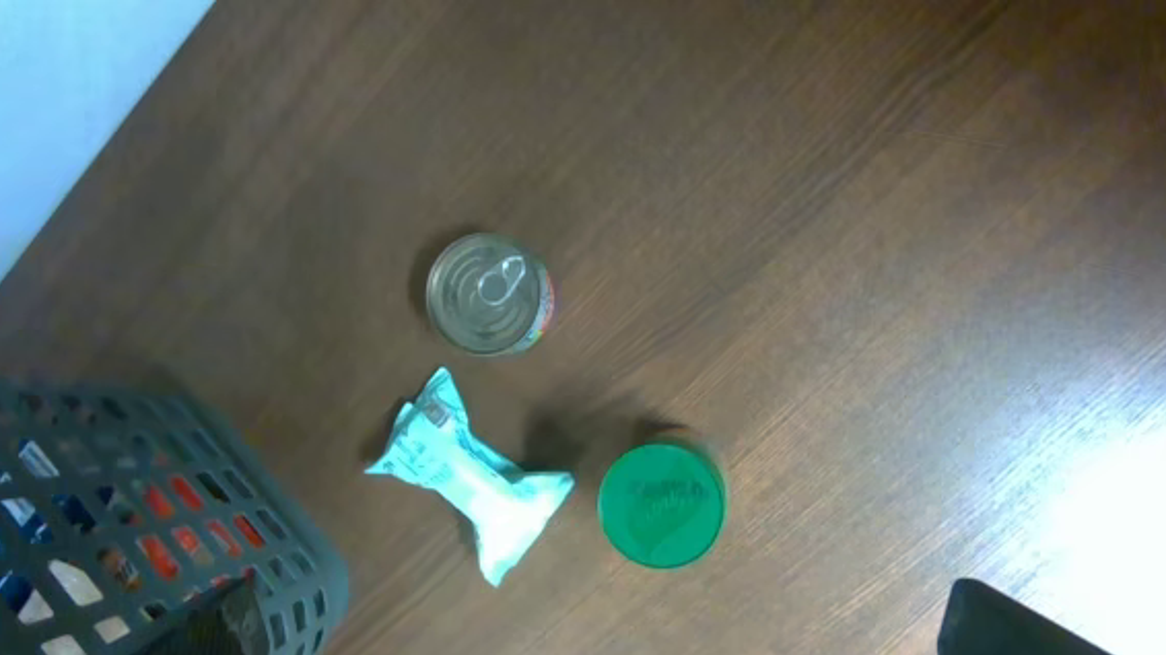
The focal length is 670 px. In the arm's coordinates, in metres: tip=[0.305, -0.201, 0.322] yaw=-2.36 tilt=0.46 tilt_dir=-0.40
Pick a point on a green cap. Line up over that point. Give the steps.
Green cap: at (664, 487)
Going straight down, the gripper lands at: (706, 423)
Error right in the picture ≈ -0.018 m
Error up in the picture ≈ -0.026 m
Picture right, in the arm's axes = (cos(yaw), sin(yaw)) = (cos(-2.36), sin(-2.36)) = (-0.710, -0.704)
Picture up, in the arm's axes = (-sin(yaw), cos(yaw)) = (0.704, -0.710)
Move = error right × picture right + error up × picture up = -0.018 × (-0.710, -0.704) + (-0.026) × (0.704, -0.710) = (-0.006, 0.031) m
Goal = tip + move = (0.305, -0.201) + (-0.006, 0.031) = (0.299, -0.170) m
Distance to move = √((-0.006)² + 0.031²) = 0.032 m
Lined up to begin with (within 0.02 m)? 0.032 ≥ 0.02, so no
